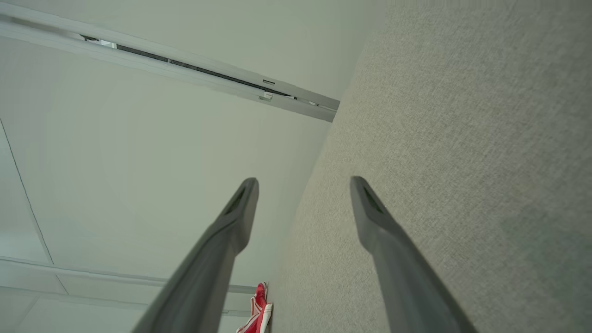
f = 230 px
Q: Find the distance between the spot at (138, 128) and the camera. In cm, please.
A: 70.3 cm
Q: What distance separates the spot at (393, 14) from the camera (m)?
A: 0.291 m
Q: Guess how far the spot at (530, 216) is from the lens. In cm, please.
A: 11.5 cm
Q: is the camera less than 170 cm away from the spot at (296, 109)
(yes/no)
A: yes
